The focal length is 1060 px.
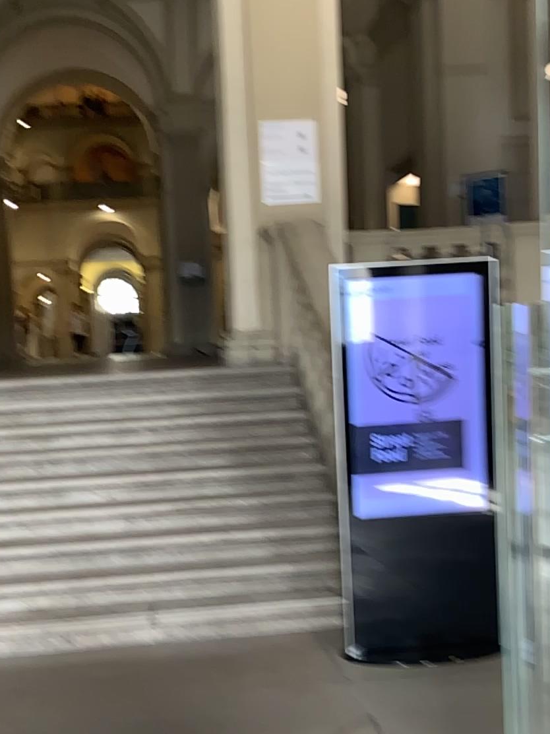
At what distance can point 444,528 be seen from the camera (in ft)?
16.0

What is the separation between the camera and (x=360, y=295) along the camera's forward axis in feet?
16.3

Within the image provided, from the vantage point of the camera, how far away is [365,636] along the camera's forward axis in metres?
4.82

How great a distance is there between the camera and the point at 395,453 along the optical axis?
195 inches

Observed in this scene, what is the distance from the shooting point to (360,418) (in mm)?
4950

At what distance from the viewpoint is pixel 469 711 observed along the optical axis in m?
4.09

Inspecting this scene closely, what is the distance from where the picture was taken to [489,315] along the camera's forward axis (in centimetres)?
496
